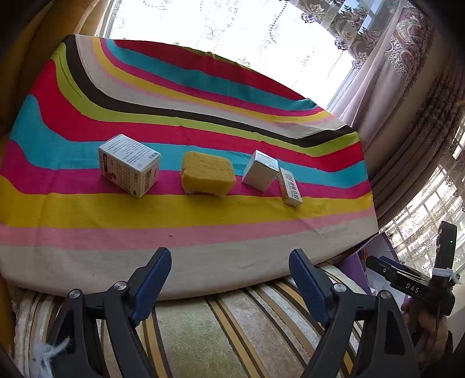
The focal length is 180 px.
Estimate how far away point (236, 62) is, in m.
0.50
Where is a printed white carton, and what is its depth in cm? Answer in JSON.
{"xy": [129, 165], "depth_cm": 15.2}
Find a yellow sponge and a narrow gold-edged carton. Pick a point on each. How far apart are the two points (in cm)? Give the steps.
Yellow sponge: at (208, 176), depth ≈ 20.4 cm
Narrow gold-edged carton: at (290, 187), depth ≈ 28.6 cm
Difference in the image plane ≈ 12.7 cm
Depth difference = 28.6 - 20.4 = 8.2 cm
Total distance = √(difference in the image plane² + depth difference²) = √(12.7² + 8.2²) = 15.1 cm
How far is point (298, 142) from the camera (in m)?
0.54
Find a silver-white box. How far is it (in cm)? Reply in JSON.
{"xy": [259, 170], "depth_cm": 25.0}
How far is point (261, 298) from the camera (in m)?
0.17
